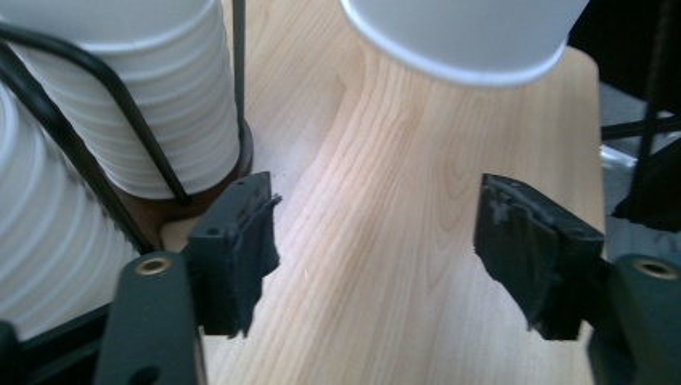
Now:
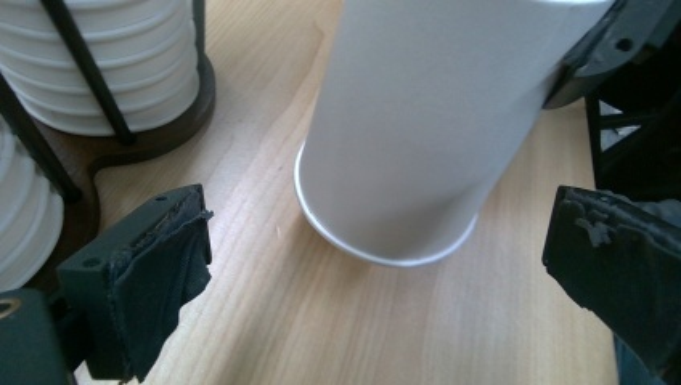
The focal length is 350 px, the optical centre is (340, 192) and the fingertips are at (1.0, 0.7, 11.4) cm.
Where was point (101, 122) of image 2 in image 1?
[166, 190]
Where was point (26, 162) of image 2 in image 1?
[109, 222]
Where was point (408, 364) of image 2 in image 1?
out of view
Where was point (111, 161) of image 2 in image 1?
[173, 218]
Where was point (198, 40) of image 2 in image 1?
[238, 115]
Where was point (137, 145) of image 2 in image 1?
[192, 205]
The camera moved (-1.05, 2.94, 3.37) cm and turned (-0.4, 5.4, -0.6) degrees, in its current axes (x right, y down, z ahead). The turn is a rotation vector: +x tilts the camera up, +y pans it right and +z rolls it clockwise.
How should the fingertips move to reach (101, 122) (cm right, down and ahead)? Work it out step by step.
Same point in image 1: (166, 190)
Lens distortion: small
Without the rotation = (166, 190) rotated by (0.4, -5.4, 0.6) degrees = (123, 185)
Parallax in y = 185 - 122 = 63 px
Pixels from centre = 185 - 192 = -7 px
Depth = (focal length * move down - pixels from centre * move ahead) / parallax = (350 * 2.94 - (-7) * 3.37) / 63 = (1029 - (-23.59)) / 63 = 1052.59 / 63 = 16.7 cm
Right of the camera = (x - centre x) * depth / focal length = (101 - 340) * 16.7 / 350 = -11.4 cm
Down from the camera = (y - centre y) * depth / focal length = (122 - 192) * 16.7 / 350 = -3.3 cm
From the fingertips = (right, down, depth) - fingertips = (-11.4, -3.3, 16.7) - (1.0, 0.7, 11.4) = (-12.4, -4.0, 5.3) cm
Between the fingers? no
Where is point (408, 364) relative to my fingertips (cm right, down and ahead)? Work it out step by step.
Same point in image 1: out of view, so can't triangulate
Depth by eye ≈ 16.8 cm
Right of the camera = (x - centre x) * depth / focal length = (408 - 340) * 16.8 / 350 = 3.3 cm
Down from the camera = (y - centre y) * depth / focal length = (364 - 192) * 16.8 / 350 = 8.3 cm
From the fingertips = (right, down, depth) - fingertips = (3.3, 8.3, 16.8) - (1.0, 0.7, 11.4) = (2.3, 7.6, 5.4) cm
Between the fingers? no
